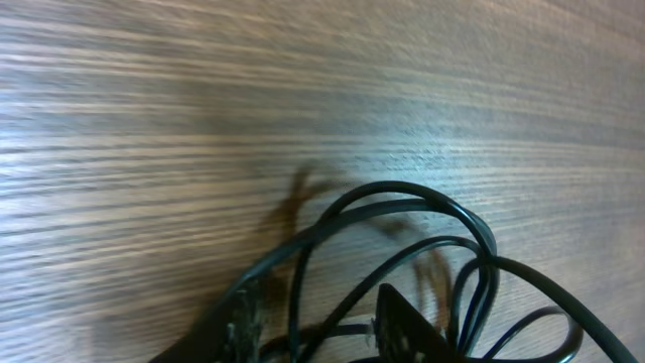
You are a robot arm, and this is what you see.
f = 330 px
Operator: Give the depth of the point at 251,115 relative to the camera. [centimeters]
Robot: 9.6 cm
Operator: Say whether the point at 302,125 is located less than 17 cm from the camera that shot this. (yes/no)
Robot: Yes
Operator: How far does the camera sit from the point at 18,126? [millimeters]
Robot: 72 mm
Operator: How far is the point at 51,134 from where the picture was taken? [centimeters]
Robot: 7.5 cm
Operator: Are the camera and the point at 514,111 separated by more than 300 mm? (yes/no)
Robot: No
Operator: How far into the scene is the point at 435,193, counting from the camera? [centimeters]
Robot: 12.9 cm
